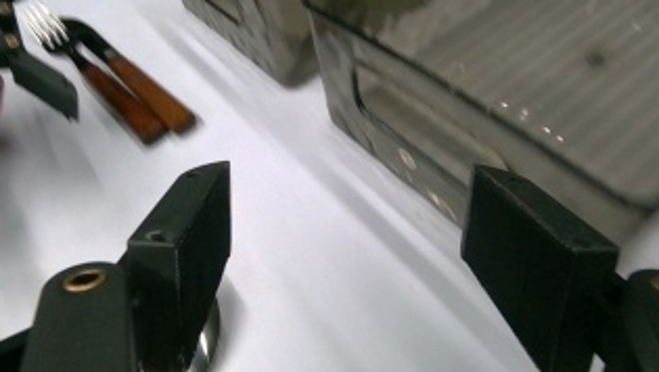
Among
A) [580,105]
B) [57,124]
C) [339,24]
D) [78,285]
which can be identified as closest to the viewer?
[78,285]

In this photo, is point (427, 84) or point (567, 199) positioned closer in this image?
point (567, 199)

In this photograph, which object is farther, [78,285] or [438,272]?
[438,272]

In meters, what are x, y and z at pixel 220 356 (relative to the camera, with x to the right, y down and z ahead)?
(-0.045, 0.070, 0.189)

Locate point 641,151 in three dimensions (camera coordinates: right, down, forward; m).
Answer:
(0.142, -0.016, 0.214)

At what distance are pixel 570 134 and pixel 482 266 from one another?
0.16 metres

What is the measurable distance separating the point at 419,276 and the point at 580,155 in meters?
0.10

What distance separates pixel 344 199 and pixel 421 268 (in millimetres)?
50

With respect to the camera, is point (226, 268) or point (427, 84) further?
point (226, 268)

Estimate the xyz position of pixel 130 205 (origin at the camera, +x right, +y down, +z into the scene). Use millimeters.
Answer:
(-108, 11, 241)

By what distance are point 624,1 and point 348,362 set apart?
263mm

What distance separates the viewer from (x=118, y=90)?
28.6 centimetres

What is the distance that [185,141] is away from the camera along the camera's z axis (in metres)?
0.26

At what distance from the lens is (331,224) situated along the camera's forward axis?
21.7cm

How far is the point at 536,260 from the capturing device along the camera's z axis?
0.08 m

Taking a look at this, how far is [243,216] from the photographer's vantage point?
0.744 ft

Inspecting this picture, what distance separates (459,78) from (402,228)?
0.10m

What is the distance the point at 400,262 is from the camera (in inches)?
7.90

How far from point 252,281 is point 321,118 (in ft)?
0.33

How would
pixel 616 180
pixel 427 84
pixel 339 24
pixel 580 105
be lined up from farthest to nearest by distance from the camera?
1. pixel 580 105
2. pixel 616 180
3. pixel 339 24
4. pixel 427 84

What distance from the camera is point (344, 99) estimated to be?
22.0 cm

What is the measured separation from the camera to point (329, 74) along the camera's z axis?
21.5cm

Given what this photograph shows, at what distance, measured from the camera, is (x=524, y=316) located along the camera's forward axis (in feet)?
0.28
